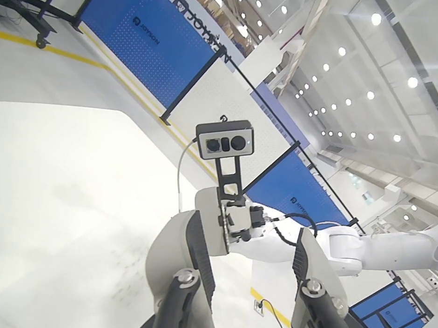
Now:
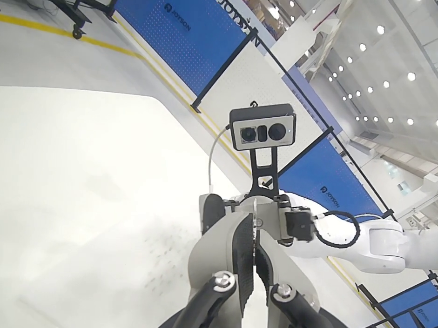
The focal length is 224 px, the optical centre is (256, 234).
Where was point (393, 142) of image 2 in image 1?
[356, 155]
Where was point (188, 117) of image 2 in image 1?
[157, 129]
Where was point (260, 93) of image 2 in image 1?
[229, 108]
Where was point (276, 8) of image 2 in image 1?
[244, 27]
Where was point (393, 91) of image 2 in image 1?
[354, 109]
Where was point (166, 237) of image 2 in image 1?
[134, 248]
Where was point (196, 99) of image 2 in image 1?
[165, 111]
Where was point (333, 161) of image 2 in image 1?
[301, 173]
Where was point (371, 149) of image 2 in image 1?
[337, 162]
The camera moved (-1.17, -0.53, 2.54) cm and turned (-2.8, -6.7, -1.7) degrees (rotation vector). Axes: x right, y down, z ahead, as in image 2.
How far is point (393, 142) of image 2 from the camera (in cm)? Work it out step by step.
In image 1: (356, 155)
Lens distortion: small
Without the rotation = (356, 155) rotated by (2.8, 6.7, 1.7) degrees = (394, 141)
Disparity in x = 394 − 393 = 1 px, too small to triangulate
Depth ≈ 657.0 cm
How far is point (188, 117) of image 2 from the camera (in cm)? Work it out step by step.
In image 1: (157, 129)
Lens distortion: small
Without the rotation = (157, 129) rotated by (2.8, 6.7, 1.7) degrees = (188, 118)
Disparity in y = 118 − 117 = 1 px, too small to triangulate
Depth ≈ 253.4 cm
